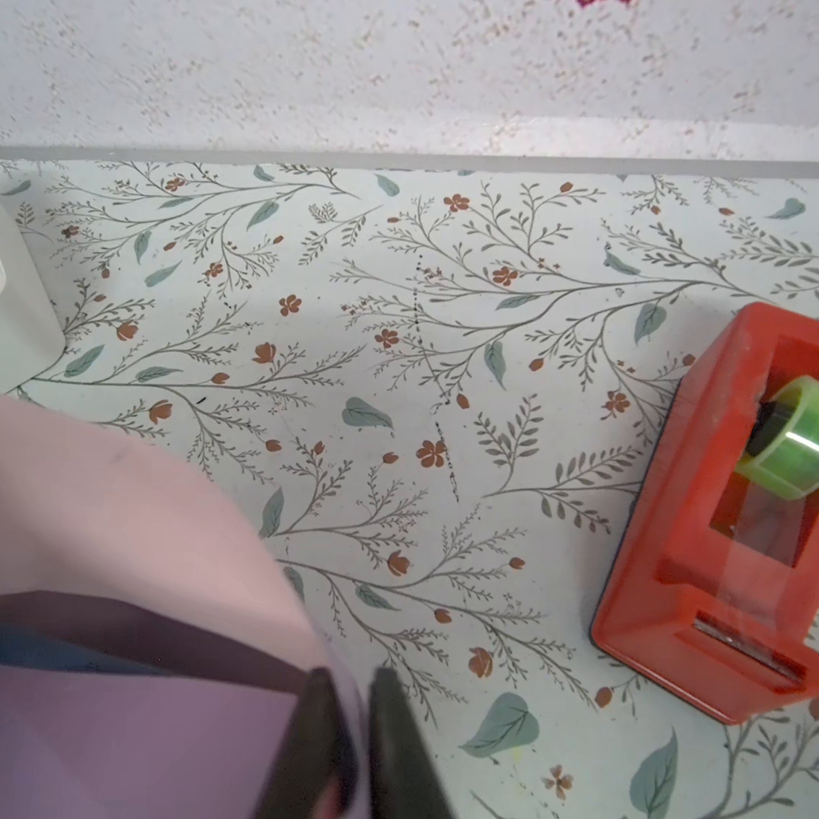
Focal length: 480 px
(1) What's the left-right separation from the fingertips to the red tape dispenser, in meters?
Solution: right: 0.157
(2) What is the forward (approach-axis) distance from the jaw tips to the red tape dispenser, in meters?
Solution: 0.099
